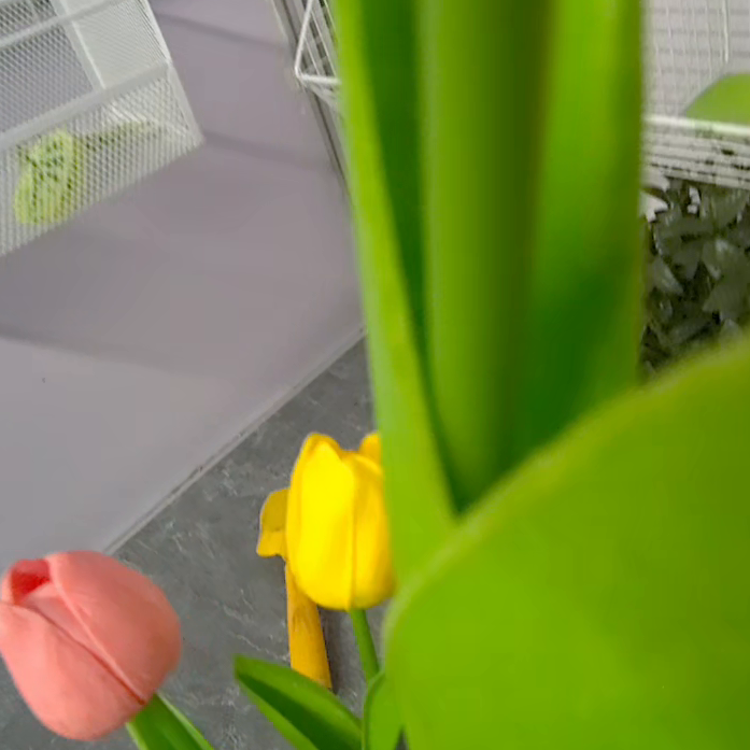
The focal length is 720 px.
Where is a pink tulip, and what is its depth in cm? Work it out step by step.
Position in the image: (83, 622)
Edge pixels: (35, 559), (137, 712)
Span in the image = sqrt((137 - 35)^2 + (712 - 559)^2) = 184 px
Real span ≈ 4.4 cm
Depth = focal length * real span / span in the image = 720 * 4.4 / 184 = 17.2 cm
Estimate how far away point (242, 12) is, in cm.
66.0
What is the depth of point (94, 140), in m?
0.457
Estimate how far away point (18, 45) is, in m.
0.522
